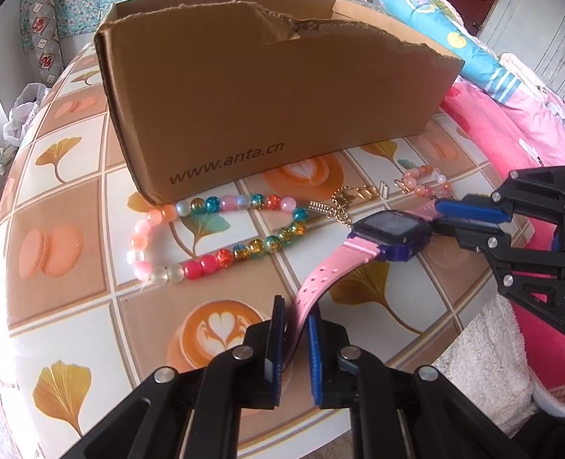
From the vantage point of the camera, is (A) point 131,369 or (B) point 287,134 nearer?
(A) point 131,369

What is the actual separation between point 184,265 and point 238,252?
0.101 feet

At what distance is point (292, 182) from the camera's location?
17.7cm

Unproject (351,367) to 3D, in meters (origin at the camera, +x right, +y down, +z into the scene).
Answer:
(0.022, 0.044, 0.069)

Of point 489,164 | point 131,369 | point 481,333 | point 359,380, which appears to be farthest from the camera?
point 489,164

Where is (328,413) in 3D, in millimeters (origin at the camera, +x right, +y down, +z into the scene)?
(23, 92, 100)

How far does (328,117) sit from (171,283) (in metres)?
0.148

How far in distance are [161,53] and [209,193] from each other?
0.329 feet

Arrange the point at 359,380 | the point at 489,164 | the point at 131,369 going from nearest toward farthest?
the point at 359,380, the point at 131,369, the point at 489,164

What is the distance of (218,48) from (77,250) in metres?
0.139

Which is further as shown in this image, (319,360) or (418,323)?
(418,323)

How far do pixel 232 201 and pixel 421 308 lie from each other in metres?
0.140

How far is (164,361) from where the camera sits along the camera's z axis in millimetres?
101

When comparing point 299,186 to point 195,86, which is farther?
point 299,186

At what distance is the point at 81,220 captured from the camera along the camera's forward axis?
0.426ft

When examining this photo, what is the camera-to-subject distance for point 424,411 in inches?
1.83

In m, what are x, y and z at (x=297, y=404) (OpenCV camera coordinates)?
(0.007, 0.085, 0.101)

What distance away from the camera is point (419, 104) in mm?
196

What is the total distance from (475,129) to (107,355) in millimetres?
511

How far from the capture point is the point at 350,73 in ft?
0.437

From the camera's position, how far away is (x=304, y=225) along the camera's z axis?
152 mm

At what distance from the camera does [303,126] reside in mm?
161

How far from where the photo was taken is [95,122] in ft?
0.600
